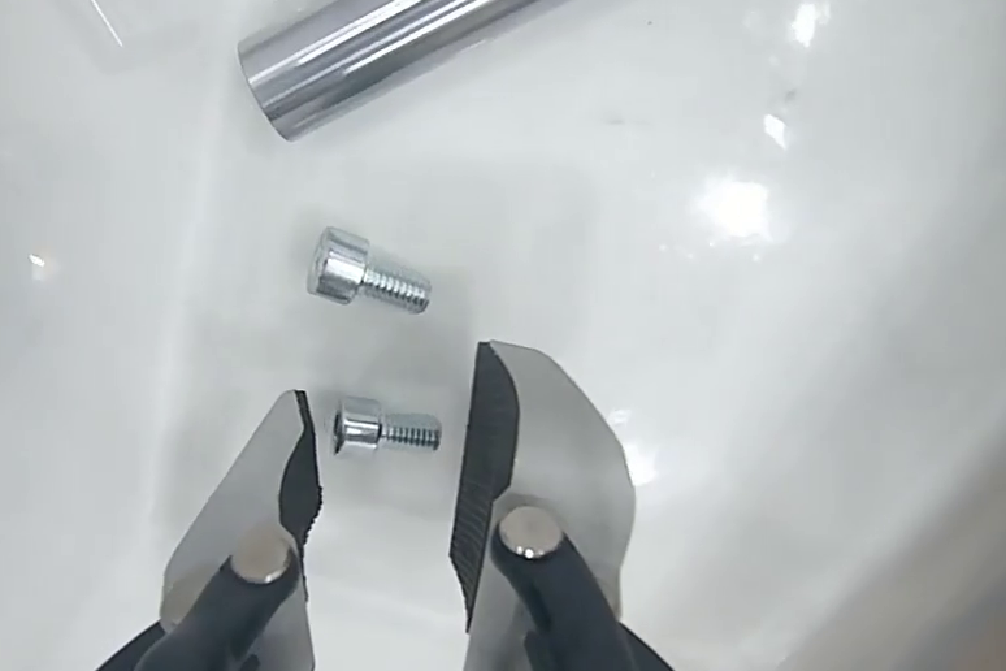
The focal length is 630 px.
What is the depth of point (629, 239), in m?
0.142
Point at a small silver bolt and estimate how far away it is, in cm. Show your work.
Location: (343, 269)
Edges: (314, 257), (429, 296)
Size in the image = √((429 - 314)² + (296 - 257)²) = 121 px
Physical size ≈ 2.8 cm
Distance from the camera = focal length × physical size / size in the image = 630 × 2.8 / 121 = 14.6 cm
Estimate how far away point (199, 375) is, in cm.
14.9
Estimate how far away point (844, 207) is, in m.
0.133
